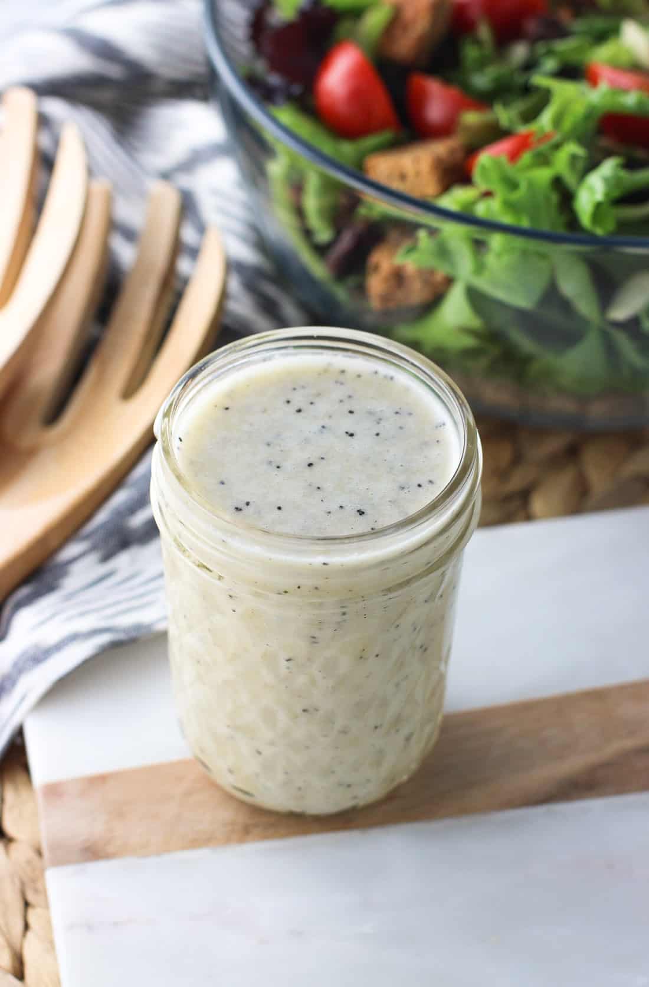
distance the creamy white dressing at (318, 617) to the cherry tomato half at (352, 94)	9.3 inches
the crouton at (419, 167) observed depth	20.4 inches
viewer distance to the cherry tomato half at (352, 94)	21.5 inches
